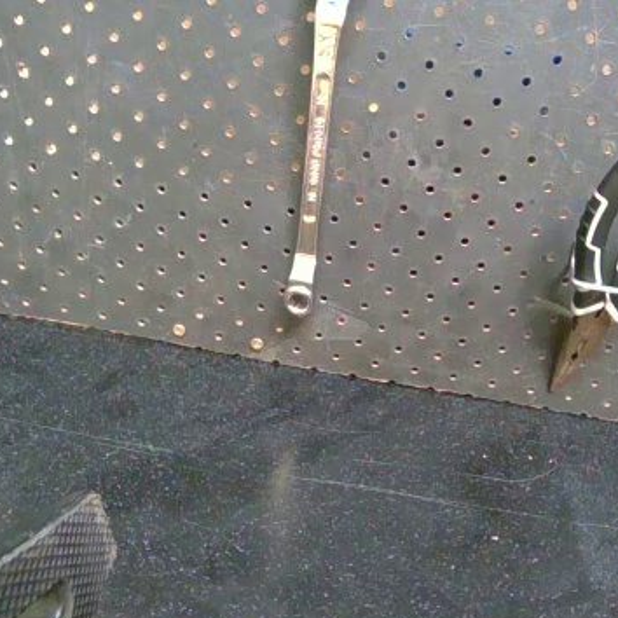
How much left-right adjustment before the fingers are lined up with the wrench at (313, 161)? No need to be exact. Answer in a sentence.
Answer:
Compared with the fingertips, the wrench at (313, 161) sits off to the side by 46 millimetres to the left.
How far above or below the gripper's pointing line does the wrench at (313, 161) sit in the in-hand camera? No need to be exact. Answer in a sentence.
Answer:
In tool coordinates, the vertical delta from the gripper's pointing axis to the wrench at (313, 161) is 11 millimetres up.
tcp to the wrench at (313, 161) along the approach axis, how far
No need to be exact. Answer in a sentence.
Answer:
Ignoring sideways offset, the wrench at (313, 161) is ahead of the fingertips along the gripper's axis by 243 millimetres.
